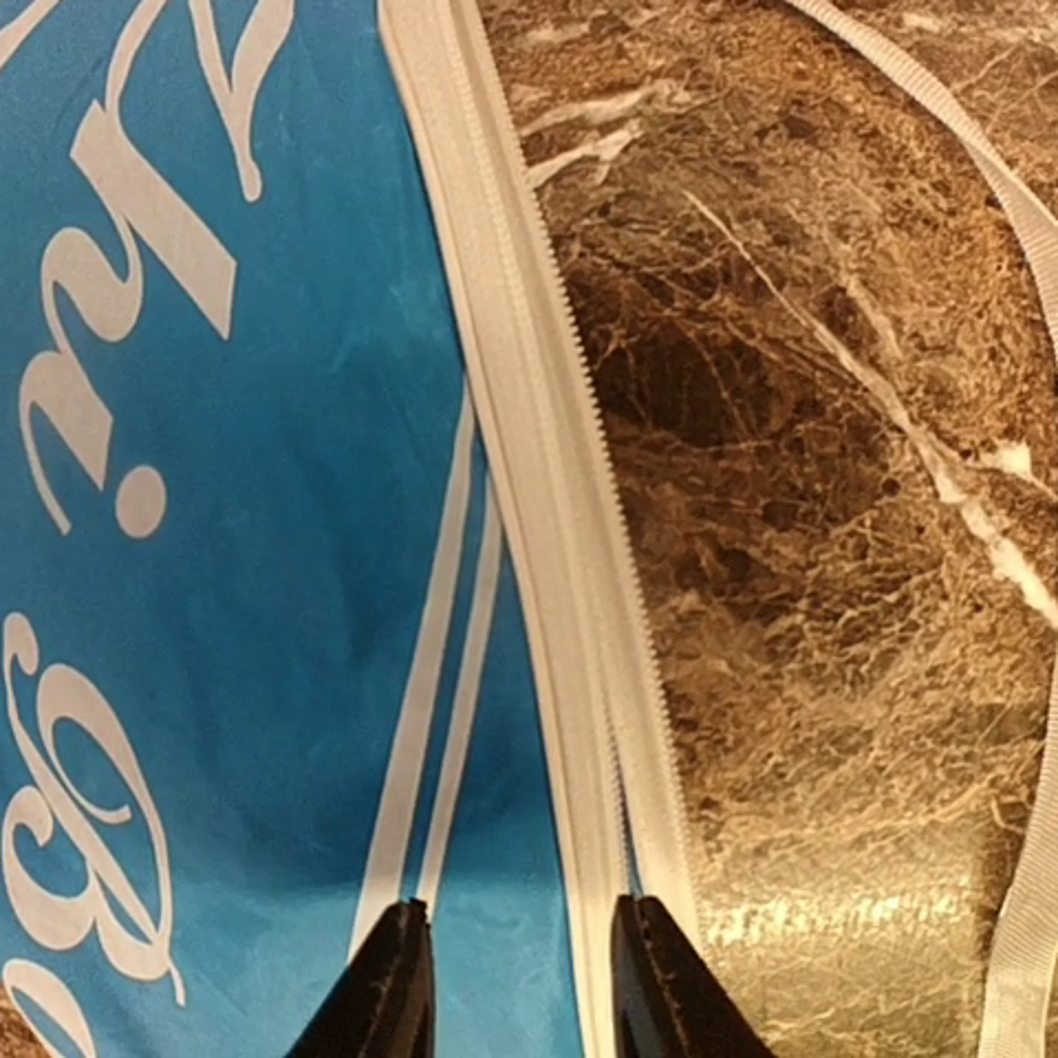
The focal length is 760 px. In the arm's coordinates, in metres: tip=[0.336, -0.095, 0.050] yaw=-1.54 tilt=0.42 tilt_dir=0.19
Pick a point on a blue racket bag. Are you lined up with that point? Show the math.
Blue racket bag: pixel (153, 549)
Spot straight below the gripper: (534, 853)
Error right in the image ~ -0.064 m
Error up in the image ~ 0.052 m
Image right, in the arm's axes = (cos(yaw), sin(yaw)) = (cos(-1.54), sin(-1.54)) = (0.031, -1.000)
Image up, in the arm's axes = (-sin(yaw), cos(yaw)) = (1.000, 0.031)
Move = error right * image right + error up * image up = -0.064 * (0.031, -1.000) + 0.052 * (1.000, 0.031) = (0.050, 0.066) m
New position = tip + move = (0.336, -0.095) + (0.050, 0.066) = (0.386, -0.029) m
Length of the move = sqrt(0.050**2 + 0.066**2) = 0.083 m
Lined up (within 0.02 m)? 0.083 >= 0.02, so no
